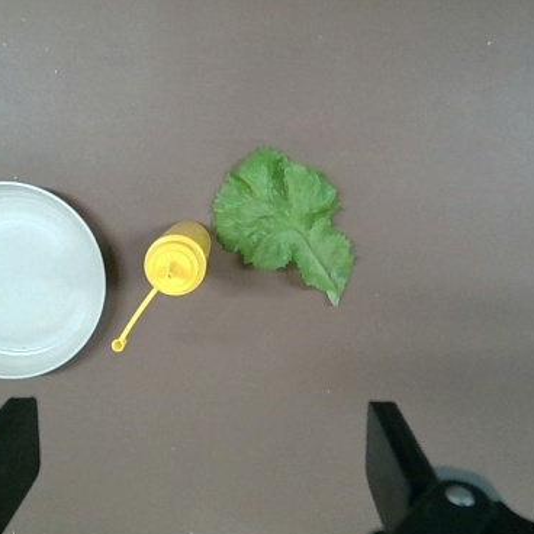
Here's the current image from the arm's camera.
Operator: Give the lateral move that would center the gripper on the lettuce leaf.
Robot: 4.5 centimetres to the right to line up with the lettuce leaf.
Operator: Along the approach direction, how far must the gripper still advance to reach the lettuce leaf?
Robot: The lettuce leaf: 39.7 centimetres.
